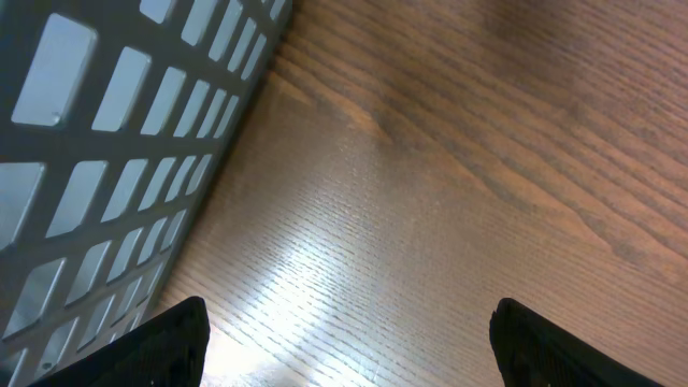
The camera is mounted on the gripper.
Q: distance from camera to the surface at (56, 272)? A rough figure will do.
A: 12 cm
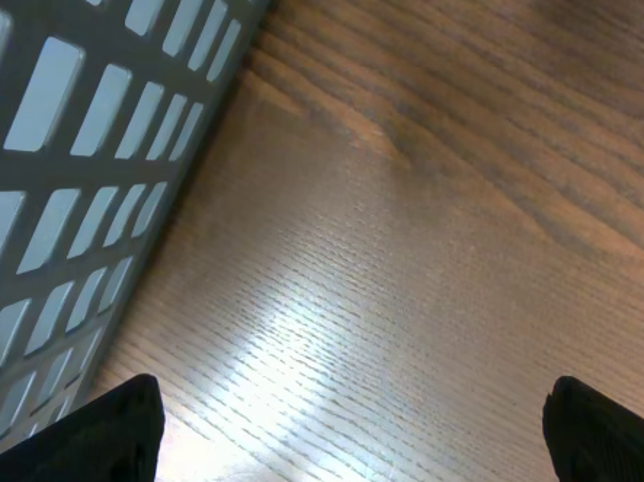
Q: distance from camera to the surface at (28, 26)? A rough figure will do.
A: 9 cm
